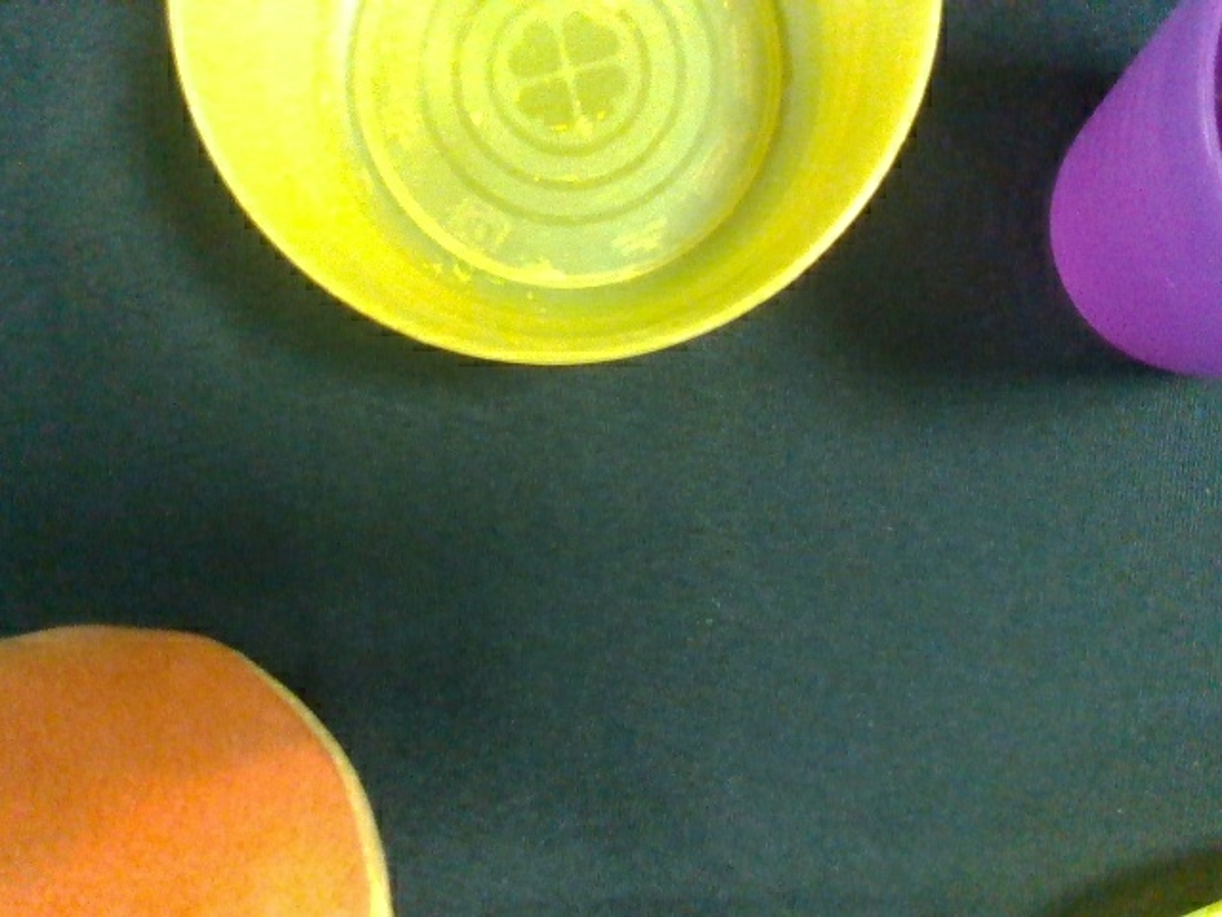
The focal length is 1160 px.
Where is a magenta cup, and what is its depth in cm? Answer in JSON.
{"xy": [1156, 213], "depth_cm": 18.2}
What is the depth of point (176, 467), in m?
0.23
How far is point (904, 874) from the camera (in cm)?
22.5
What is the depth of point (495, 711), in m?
0.23
